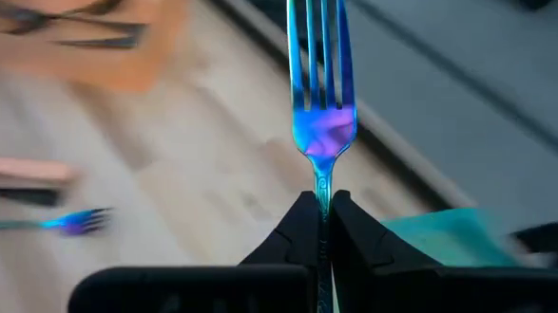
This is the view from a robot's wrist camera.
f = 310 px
**Question:** Which is more close to camera, the spot at pixel (233, 37) or the blue fork at pixel (319, 127)?
**Answer:** The blue fork at pixel (319, 127) sits closer.

**Question:** Identify whichever of the spot at pixel (533, 195) and the spot at pixel (249, 99) lies farther from the camera.
**Answer:** The spot at pixel (533, 195) is further.

**Question:** what is the distance from camera to the spot at pixel (464, 133) minus the distance to the spot at pixel (292, 199)
A rough figure will do.
**Answer:** 1119mm, approximately.

